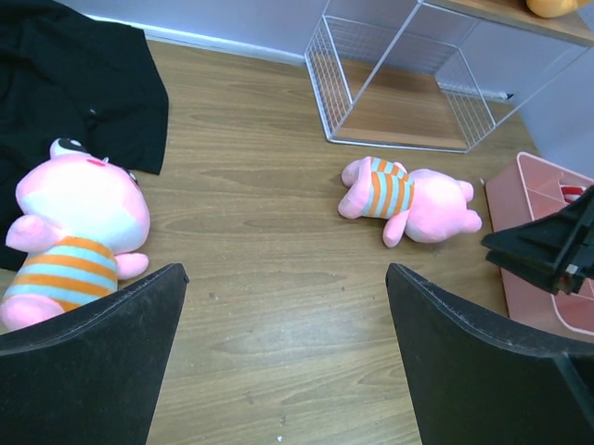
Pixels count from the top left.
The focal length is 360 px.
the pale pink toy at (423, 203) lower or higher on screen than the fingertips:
higher
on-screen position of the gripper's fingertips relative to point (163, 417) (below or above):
above
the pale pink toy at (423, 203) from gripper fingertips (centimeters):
39
